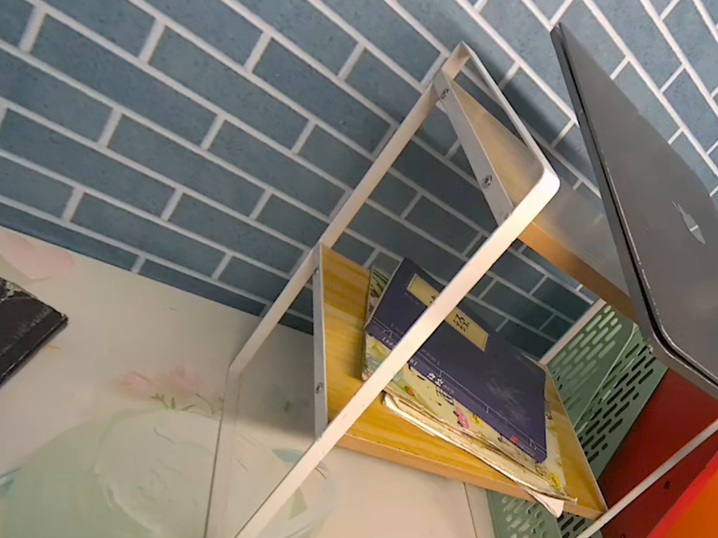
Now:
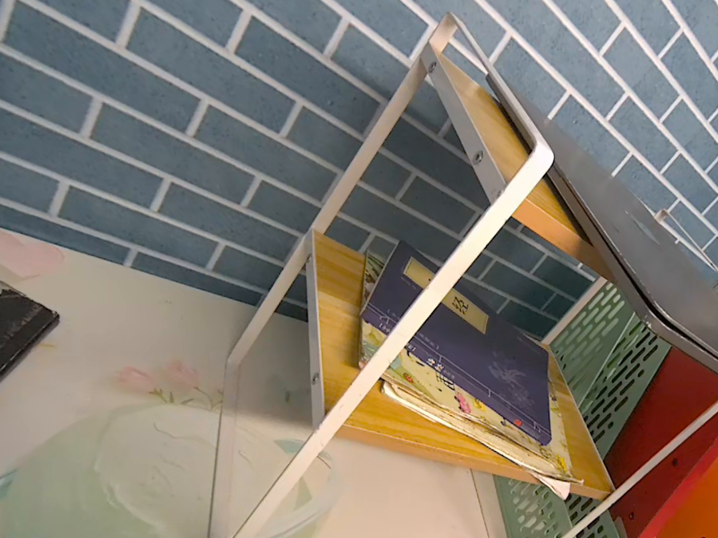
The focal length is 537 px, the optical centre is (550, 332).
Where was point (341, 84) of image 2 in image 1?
[354, 105]
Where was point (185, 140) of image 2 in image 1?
[199, 152]
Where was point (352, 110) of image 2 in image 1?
[363, 130]
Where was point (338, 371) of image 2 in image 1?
[341, 382]
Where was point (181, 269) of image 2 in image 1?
[188, 277]
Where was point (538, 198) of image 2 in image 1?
[543, 221]
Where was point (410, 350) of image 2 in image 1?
[412, 364]
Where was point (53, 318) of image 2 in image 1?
[62, 321]
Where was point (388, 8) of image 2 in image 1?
[403, 35]
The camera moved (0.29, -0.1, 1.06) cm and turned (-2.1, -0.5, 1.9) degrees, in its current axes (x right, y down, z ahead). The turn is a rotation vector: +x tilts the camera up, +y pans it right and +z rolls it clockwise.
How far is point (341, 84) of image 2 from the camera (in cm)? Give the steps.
In image 1: (354, 105)
Lens distortion: small, but non-square pixels can throw off triangulation
Depth by eye: about 50.1 cm
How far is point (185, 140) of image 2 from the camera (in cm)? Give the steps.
In image 1: (199, 152)
Lens distortion: small, but non-square pixels can throw off triangulation
Depth by eye: about 48.2 cm
